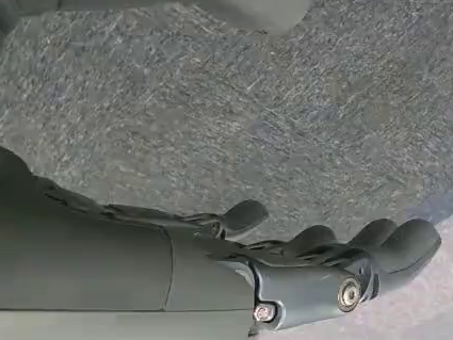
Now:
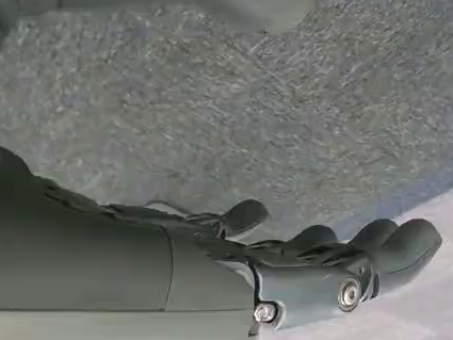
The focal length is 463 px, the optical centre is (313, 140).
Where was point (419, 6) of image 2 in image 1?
[409, 35]
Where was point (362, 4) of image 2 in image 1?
[353, 37]
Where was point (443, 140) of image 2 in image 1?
[446, 162]
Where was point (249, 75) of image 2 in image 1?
[249, 112]
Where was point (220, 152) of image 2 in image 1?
[224, 190]
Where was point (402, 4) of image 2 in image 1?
[392, 34]
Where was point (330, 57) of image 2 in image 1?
[326, 89]
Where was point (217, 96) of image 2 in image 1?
[219, 135]
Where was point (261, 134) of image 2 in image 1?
[264, 170]
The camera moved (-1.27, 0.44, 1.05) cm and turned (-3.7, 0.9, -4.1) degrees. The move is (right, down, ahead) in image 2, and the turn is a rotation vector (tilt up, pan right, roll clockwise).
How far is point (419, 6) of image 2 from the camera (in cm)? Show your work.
Match in image 1: (409, 35)
Lens distortion: small
With the camera's turn undone = (409, 35) rotated by (3.7, -0.9, 4.1) degrees = (411, 11)
Disparity in x = 411 - 419 = -8 px, too small to triangulate
Depth by eye ≈ 79.3 cm
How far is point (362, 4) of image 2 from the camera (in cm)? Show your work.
Match in image 1: (353, 37)
Lens distortion: small
With the camera's turn undone = (353, 37) rotated by (3.7, -0.9, 4.1) degrees = (355, 8)
Disparity in x = 355 - 362 = -7 px, too small to triangulate
Depth by eye ≈ 78.4 cm
